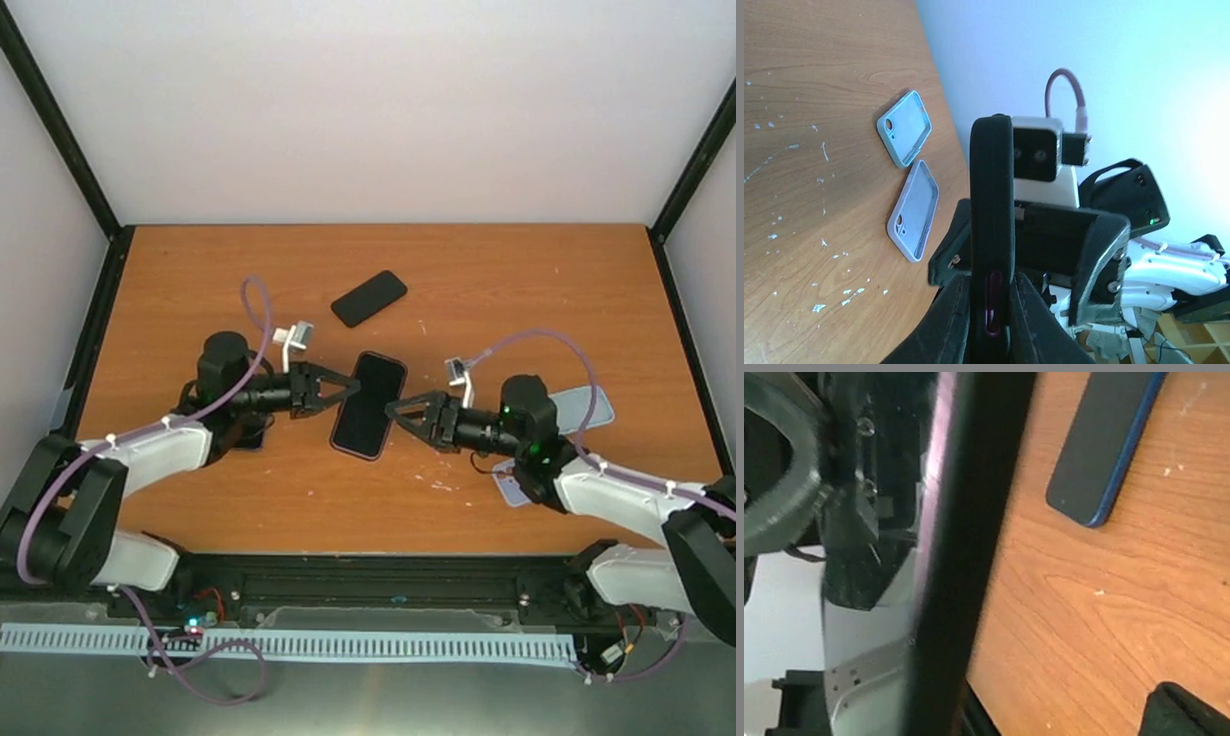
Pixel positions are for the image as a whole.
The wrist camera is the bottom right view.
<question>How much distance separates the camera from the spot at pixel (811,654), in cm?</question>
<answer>It's 75.9 centimeters away.</answer>
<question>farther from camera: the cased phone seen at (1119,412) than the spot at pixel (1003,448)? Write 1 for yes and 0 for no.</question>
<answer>1</answer>
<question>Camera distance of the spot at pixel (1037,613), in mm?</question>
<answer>I'd say 411 millimeters.</answer>
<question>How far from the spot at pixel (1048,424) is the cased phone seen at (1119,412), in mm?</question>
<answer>Roughly 110 millimeters in a straight line.</answer>
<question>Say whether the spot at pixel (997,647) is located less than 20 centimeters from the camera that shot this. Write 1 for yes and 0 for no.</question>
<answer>0</answer>
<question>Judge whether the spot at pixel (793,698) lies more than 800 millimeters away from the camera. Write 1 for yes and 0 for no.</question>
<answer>0</answer>
